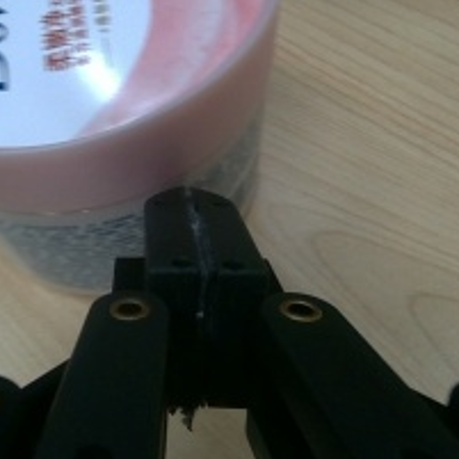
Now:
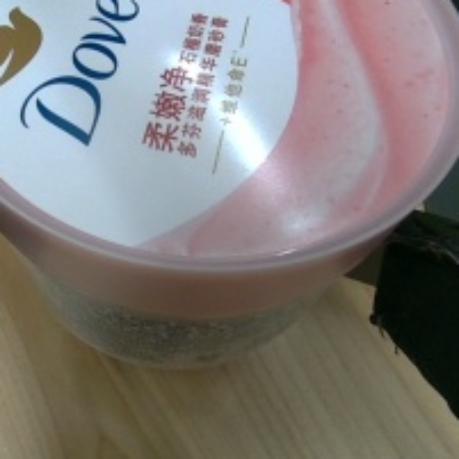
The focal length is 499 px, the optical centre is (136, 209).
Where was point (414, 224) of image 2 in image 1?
on the gripper
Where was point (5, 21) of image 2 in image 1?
moved
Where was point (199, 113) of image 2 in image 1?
moved
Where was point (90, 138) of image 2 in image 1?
moved
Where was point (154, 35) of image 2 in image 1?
moved
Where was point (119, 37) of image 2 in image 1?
moved
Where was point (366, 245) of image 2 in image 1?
on the gripper
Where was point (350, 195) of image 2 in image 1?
moved
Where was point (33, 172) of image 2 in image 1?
moved
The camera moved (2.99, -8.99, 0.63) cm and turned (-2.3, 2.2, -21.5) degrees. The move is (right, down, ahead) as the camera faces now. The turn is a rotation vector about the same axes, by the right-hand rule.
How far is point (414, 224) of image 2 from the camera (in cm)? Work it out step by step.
Same point in image 1: it moves with the camera, so can't triangulate
Depth ≈ 8.3 cm
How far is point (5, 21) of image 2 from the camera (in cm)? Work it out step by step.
Same point in image 1: it moved, so can't triangulate
Depth ≈ 8.0 cm
